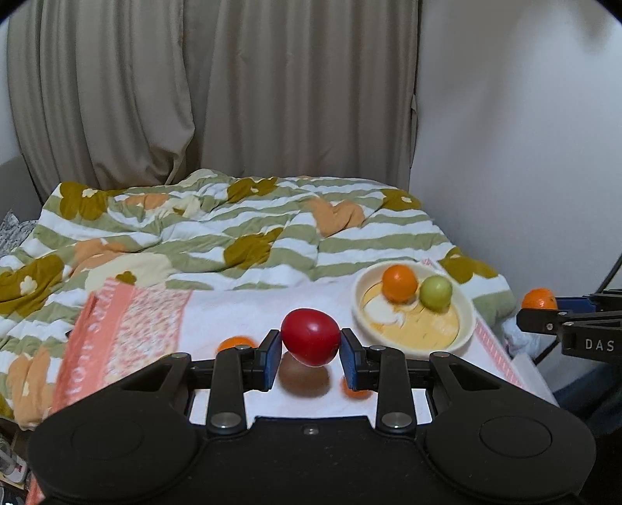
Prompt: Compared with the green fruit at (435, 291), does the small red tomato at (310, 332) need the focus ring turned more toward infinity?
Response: No

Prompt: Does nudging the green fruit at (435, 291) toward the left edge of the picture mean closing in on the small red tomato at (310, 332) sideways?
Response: Yes

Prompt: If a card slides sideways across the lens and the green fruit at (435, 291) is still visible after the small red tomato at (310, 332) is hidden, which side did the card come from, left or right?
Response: Left

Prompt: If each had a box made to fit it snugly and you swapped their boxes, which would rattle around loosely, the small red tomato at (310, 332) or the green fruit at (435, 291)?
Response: The small red tomato

